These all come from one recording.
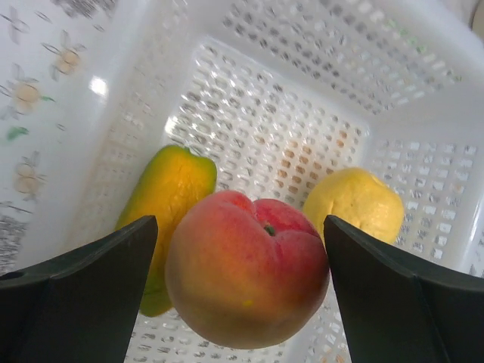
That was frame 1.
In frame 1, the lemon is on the right.
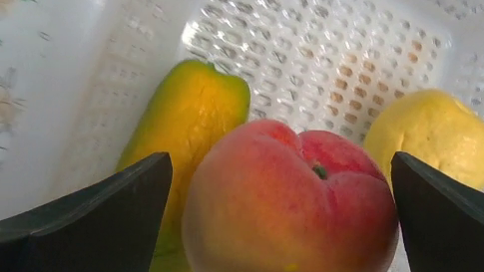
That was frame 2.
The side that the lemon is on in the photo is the right.
